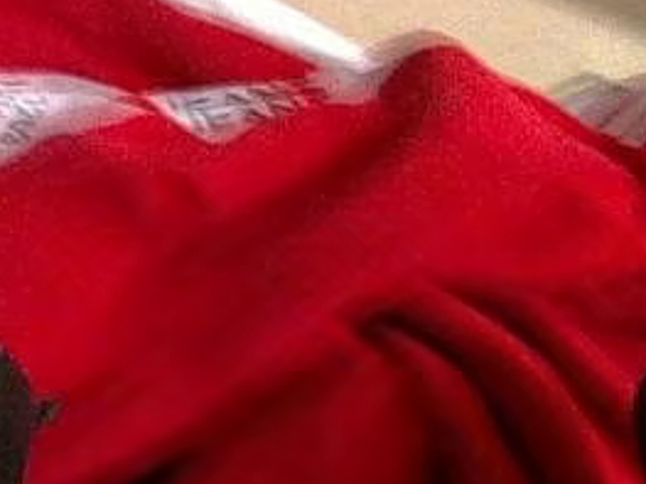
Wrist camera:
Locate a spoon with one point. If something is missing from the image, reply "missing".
missing
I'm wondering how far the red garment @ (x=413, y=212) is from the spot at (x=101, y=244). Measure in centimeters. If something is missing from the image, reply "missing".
4.5
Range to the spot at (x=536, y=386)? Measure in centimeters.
12.6
